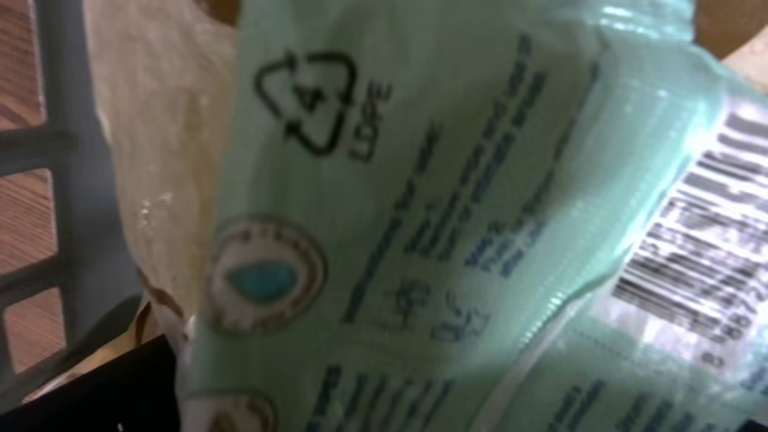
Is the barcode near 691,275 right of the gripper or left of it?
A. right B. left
A
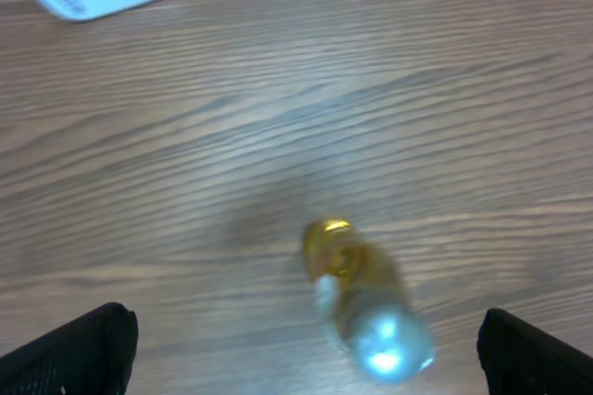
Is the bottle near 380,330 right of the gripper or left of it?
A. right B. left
A
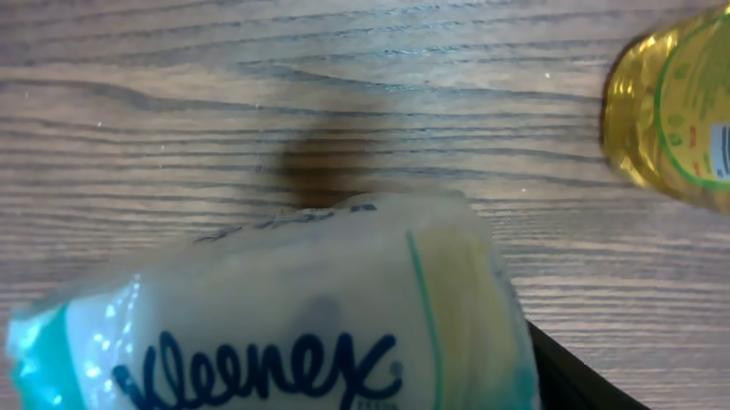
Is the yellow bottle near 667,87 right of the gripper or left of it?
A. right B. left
A
